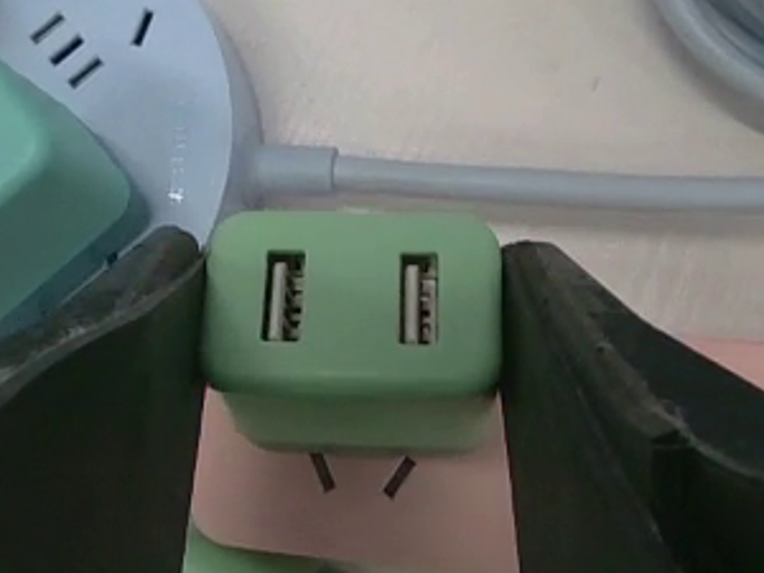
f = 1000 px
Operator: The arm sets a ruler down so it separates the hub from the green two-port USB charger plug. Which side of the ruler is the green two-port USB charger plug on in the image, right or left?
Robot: right
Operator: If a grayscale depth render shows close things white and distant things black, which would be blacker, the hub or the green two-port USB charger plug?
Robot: the hub
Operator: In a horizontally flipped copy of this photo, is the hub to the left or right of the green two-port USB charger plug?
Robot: right
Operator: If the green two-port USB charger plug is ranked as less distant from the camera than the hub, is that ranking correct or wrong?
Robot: correct
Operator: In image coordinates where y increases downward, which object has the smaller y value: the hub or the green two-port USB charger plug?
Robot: the hub
